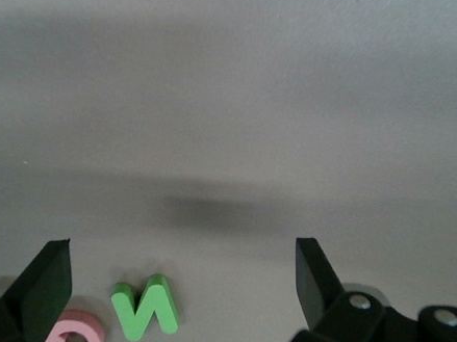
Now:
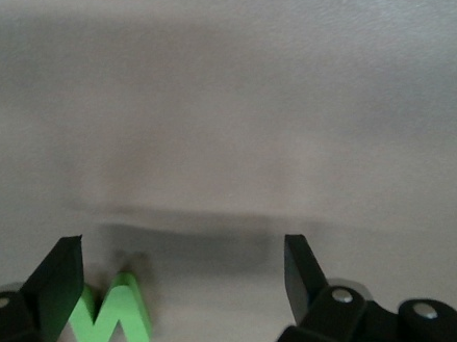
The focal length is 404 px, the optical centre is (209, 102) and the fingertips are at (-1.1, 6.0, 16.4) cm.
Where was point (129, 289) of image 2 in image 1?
[162, 287]
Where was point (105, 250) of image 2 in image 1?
[143, 257]
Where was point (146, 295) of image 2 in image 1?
[174, 291]
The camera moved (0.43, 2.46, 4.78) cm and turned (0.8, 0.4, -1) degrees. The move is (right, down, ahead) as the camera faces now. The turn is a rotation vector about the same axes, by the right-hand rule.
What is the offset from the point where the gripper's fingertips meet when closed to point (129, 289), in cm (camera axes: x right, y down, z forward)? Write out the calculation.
Same point in image 1: (162, 287)
Lens distortion: small
Corrected for the turn = (162, 287) rotated by (-0.8, -0.4, 1) degrees = (156, 293)
Disparity in x = 156 - 129 = 27 px
Pixels from centre = 156 - 209 = -53 px
Depth = (focal length × move right - pixels from centre × move ahead) / disparity = (404 × 0.43 - (-53) × 4.78) / 27 = (173.72 - (-253.34)) / 27 = 427.06 / 27 = 15.8 cm
Right of the camera = (x - centre x) × depth / focal length = (129 - 209) × 15.8 / 404 = -3.1 cm
Down from the camera = (y - centre y) × depth / focal length = (289 - 102) × 15.8 / 404 = 7.3 cm
Offset = (right, down, depth) - fingertips = (-3.1, 7.3, 15.8) - (-1.1, 6.0, 16.4) = (-2.0, 1.3, -0.6) cm
Would the fingertips close on that exact spot? maybe
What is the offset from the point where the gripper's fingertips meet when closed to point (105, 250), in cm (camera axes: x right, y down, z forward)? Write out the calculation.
Same point in image 1: (143, 257)
Lens distortion: small
Corrected for the turn = (143, 257) rotated by (-0.8, -0.4, 1) degrees = (137, 262)
Disparity in x = 137 - 105 = 32 px
Pixels from centre = 137 - 209 = -72 px
Depth = (focal length × move right - pixels from centre × move ahead) / disparity = (404 × 0.43 - (-72) × 4.78) / 32 = (173.72 - (-344.16)) / 32 = 517.88 / 32 = 16.2 cm
Right of the camera = (x - centre x) × depth / focal length = (105 - 209) × 16.2 / 404 = -4.2 cm
Down from the camera = (y - centre y) × depth / focal length = (250 - 102) × 16.2 / 404 = 5.9 cm
Offset = (right, down, depth) - fingertips = (-4.2, 5.9, 16.2) - (-1.1, 6.0, 16.4) = (-3.1, -0.1, -0.2) cm
Would the fingertips close on that exact spot? maybe
